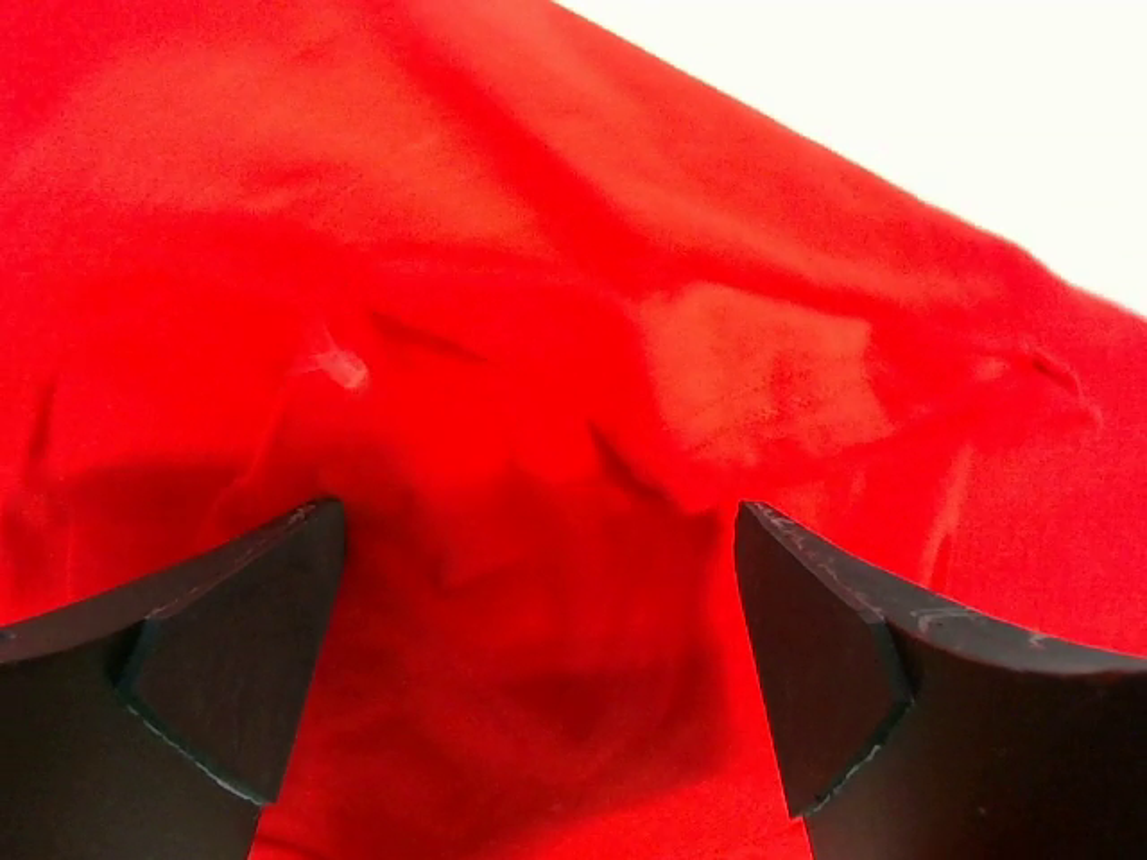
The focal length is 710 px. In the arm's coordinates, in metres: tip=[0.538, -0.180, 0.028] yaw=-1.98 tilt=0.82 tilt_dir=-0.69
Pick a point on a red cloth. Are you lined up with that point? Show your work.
Red cloth: at (452, 267)
Where the gripper would land, going straight down: (520, 503)
Offset right in the image ~ -0.015 m
Offset up in the image ~ 0.054 m
Image right, in the arm's axes = (cos(yaw), sin(yaw)) = (cos(-1.98), sin(-1.98)) = (-0.398, -0.917)
Image up, in the arm's axes = (-sin(yaw), cos(yaw)) = (0.917, -0.398)
Move = offset right * image right + offset up * image up = -0.015 * (-0.398, -0.917) + 0.054 * (0.917, -0.398) = (0.055, -0.008) m
New position = tip + move = (0.538, -0.180) + (0.055, -0.008) = (0.593, -0.188) m
Length of the move = sqrt(0.055**2 + (-0.008)**2) = 0.056 m
Lined up (within 0.02 m)? 0.056 >= 0.02, so no
